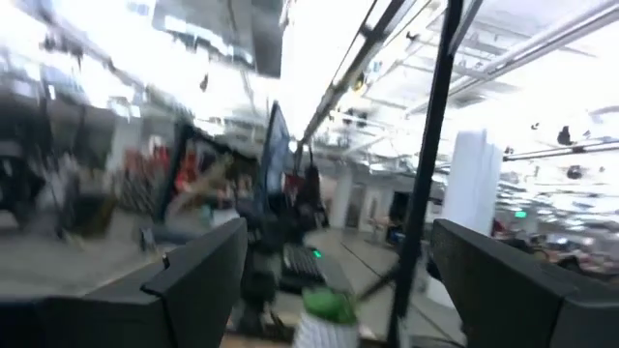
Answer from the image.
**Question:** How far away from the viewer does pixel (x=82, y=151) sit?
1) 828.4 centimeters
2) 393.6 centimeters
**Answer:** 2

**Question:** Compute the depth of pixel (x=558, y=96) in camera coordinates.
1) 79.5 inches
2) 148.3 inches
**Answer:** 2

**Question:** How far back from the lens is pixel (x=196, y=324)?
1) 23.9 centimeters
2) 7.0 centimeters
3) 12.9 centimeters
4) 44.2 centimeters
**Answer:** 2

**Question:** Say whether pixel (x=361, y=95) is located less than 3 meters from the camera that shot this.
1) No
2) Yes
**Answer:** 1

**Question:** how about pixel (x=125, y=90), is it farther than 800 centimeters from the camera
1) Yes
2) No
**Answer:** 2

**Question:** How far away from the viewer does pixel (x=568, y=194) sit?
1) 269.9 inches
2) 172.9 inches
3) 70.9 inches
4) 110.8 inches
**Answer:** 2

